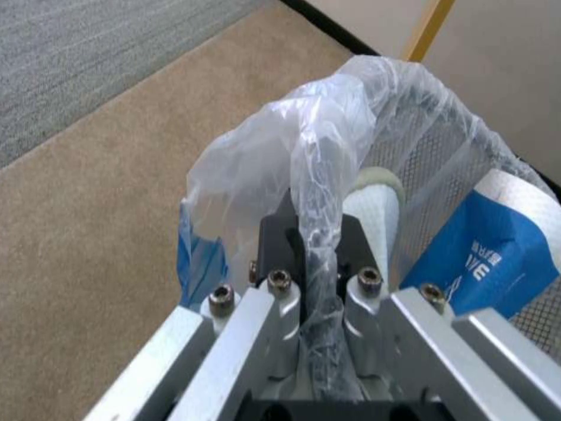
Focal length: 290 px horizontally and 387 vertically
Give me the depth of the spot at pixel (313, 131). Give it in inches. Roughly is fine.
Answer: 4 inches.
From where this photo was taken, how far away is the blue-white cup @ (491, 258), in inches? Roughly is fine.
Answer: 6 inches.
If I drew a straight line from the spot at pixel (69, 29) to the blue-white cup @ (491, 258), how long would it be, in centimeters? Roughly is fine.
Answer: 95 centimeters.
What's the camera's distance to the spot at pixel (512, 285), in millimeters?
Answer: 161 millimeters.
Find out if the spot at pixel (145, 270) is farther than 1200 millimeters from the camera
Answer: No.
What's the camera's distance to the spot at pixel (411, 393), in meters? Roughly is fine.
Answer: 0.08 meters.
